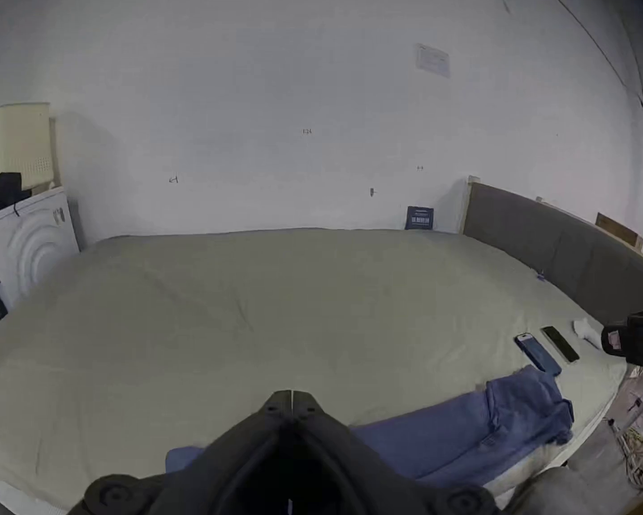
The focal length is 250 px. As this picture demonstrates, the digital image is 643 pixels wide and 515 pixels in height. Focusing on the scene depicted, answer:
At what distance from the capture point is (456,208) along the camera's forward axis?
1397 millimetres

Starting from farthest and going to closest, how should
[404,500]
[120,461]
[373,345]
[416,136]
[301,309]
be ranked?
[416,136], [301,309], [373,345], [120,461], [404,500]

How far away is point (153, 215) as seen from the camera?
1083 mm

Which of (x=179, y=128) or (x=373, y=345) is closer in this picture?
(x=373, y=345)

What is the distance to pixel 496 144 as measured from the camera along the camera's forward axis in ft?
4.200

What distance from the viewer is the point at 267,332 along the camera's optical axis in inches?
18.96

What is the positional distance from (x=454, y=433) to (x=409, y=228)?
1224mm

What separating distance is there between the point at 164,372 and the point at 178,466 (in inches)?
7.23

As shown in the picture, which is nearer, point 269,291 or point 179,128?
point 269,291

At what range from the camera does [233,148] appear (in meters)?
1.062

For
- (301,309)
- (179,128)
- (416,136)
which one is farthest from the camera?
(416,136)

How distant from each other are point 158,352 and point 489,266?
1.110 metres

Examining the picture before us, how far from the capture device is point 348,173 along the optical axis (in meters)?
1.216

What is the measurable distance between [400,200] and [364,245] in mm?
467

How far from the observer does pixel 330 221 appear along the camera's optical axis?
50.73 inches

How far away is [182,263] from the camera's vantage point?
0.761 m

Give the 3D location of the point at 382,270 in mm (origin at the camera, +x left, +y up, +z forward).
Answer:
(-197, -40, 803)

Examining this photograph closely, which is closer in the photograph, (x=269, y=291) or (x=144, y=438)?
(x=144, y=438)

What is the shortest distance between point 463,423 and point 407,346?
20.0cm

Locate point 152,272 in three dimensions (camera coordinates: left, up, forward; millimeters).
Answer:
(533, -36, 687)

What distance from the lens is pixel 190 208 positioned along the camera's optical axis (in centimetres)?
111.8

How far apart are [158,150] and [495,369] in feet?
4.782

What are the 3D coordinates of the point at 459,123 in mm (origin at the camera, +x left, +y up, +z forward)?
(-787, 771, 1203)
